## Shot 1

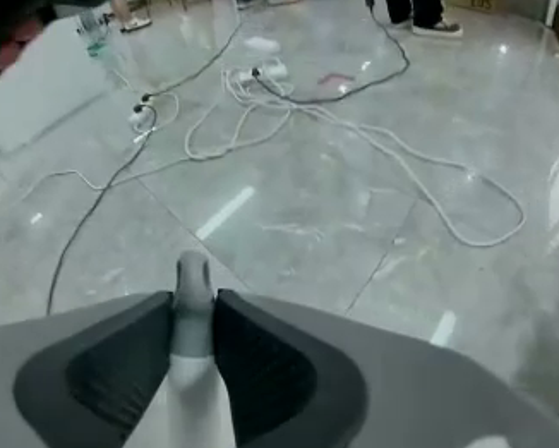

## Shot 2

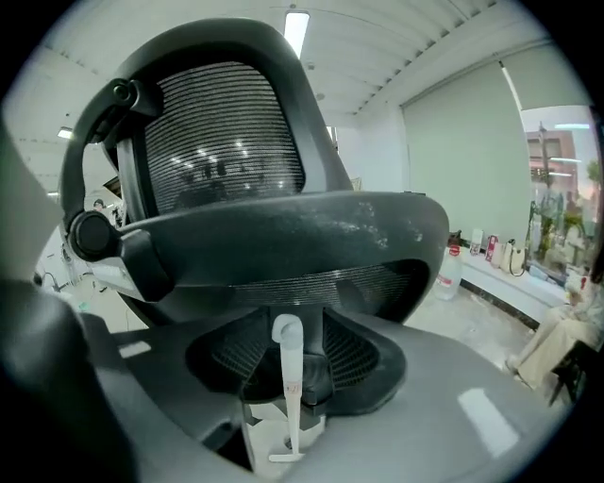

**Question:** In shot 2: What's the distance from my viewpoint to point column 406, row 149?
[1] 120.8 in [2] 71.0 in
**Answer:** 2

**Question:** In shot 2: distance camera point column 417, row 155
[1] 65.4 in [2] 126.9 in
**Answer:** 1

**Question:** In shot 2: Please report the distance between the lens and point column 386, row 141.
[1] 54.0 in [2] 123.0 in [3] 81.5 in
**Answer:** 3

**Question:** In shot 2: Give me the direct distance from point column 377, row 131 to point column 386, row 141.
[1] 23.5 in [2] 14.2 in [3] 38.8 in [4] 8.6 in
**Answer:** 2

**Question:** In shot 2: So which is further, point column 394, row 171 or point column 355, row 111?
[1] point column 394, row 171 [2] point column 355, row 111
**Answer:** 2

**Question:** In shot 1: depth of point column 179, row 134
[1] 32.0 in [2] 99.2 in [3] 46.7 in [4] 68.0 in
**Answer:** 1

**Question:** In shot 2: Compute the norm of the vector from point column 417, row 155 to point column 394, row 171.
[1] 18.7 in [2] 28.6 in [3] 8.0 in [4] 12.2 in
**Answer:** 1

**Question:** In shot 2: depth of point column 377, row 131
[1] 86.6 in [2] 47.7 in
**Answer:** 1

